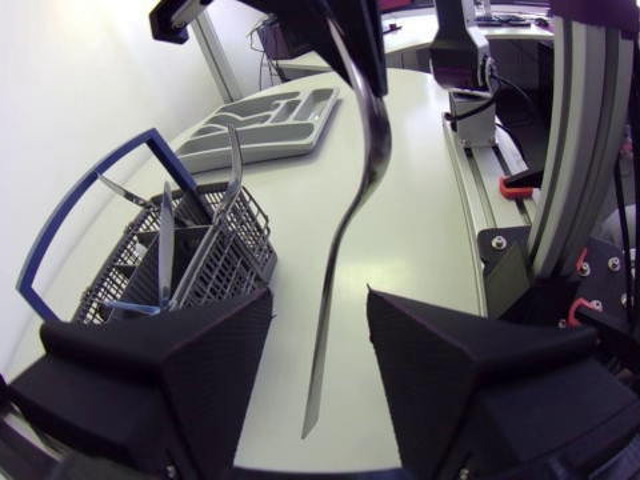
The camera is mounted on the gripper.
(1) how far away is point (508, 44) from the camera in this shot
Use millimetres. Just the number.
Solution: 1519
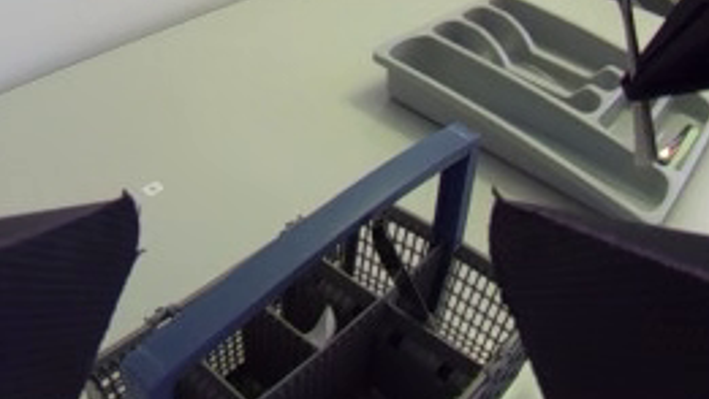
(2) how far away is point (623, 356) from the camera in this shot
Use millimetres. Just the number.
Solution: 71
